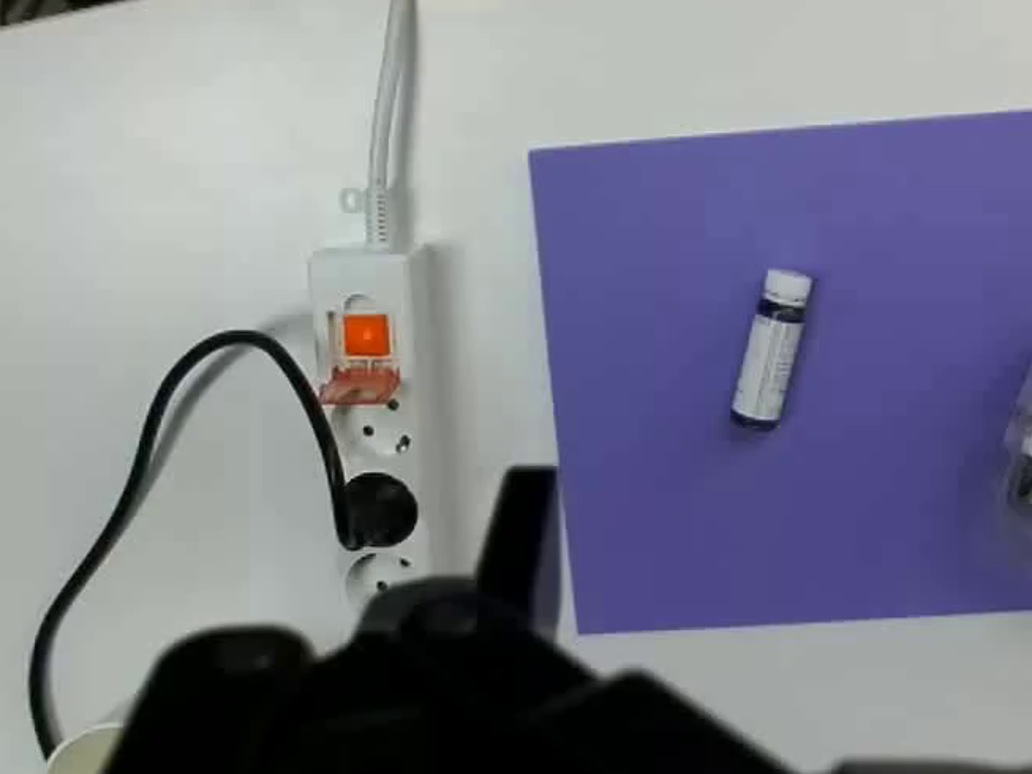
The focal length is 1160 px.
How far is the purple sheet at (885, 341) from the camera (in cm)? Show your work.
True size: about 26.0 cm
Endpoints: (868, 124), (907, 618)
Size in the image = sqrt((907 - 868)^2 + (618 - 124)^2) = 496 px
Depth = focal length * true size / size in the image = 1160 * 26.0 / 496 = 60.8 cm
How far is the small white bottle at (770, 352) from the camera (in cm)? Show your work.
True size: about 7.9 cm
Endpoints: (752, 427), (790, 271)
Size in the image = sqrt((790 - 752)^2 + (427 - 271)^2) = 161 px
Depth = focal length * true size / size in the image = 1160 * 7.9 / 161 = 56.9 cm
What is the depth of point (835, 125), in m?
0.556
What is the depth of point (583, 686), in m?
0.099
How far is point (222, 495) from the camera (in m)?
0.612
